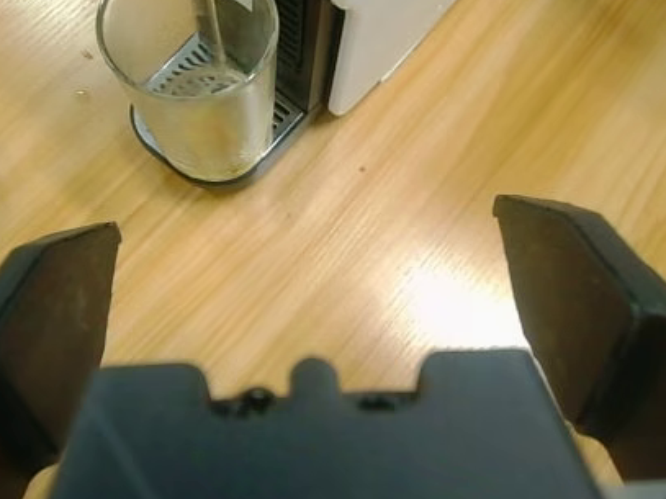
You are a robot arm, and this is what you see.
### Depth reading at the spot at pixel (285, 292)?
11.0 in or so.

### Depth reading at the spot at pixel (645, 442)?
3.3 in or so.

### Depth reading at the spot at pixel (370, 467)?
1.9 in or so.

